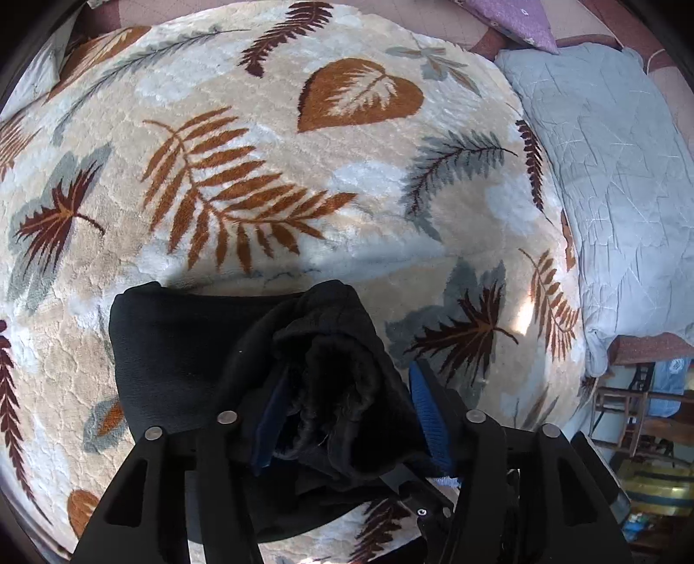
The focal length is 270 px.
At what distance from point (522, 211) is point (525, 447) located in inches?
12.29

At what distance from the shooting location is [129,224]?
0.139 meters

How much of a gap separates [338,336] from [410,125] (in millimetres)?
236

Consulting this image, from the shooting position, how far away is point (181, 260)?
152 millimetres

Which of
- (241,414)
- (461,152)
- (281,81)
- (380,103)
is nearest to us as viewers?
(241,414)

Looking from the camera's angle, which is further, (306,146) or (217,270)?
(306,146)

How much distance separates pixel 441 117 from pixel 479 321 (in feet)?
0.763

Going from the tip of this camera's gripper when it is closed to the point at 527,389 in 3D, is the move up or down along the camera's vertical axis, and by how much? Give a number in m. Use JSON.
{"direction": "down", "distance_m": 0.070}

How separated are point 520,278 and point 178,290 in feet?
1.066

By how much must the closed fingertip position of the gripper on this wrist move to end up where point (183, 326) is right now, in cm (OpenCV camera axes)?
(-10.1, -1.7, 0.8)

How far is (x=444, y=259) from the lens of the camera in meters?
0.223

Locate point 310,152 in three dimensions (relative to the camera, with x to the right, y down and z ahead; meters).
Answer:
(-0.033, -0.117, 0.192)

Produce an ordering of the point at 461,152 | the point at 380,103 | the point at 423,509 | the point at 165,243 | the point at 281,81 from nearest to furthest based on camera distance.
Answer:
the point at 423,509, the point at 165,243, the point at 281,81, the point at 380,103, the point at 461,152

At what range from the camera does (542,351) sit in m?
0.258

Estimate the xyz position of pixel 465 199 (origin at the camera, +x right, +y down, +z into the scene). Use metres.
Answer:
(0.117, -0.100, 0.243)

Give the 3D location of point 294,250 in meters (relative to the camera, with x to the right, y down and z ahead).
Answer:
(-0.039, -0.032, 0.178)

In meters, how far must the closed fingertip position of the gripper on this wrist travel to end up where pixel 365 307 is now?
0.070

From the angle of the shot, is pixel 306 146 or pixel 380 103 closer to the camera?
pixel 306 146

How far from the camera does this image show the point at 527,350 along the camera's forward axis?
24.9cm

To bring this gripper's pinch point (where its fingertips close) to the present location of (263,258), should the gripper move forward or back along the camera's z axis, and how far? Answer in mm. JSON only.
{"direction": "forward", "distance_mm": 41}

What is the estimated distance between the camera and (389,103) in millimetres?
225

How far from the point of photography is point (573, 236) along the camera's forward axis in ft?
1.066

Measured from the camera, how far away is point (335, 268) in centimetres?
18.8

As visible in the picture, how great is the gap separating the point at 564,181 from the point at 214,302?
508 mm

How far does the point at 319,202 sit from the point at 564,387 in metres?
0.392

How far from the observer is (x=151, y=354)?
0.127 metres

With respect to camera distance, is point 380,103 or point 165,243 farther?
point 380,103
